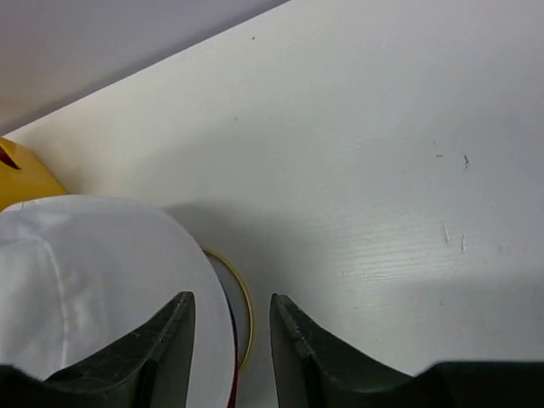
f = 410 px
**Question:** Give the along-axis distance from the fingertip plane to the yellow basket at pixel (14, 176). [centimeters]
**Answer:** 24.9 cm

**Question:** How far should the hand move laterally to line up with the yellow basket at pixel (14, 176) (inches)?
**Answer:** Left by 9.0 in

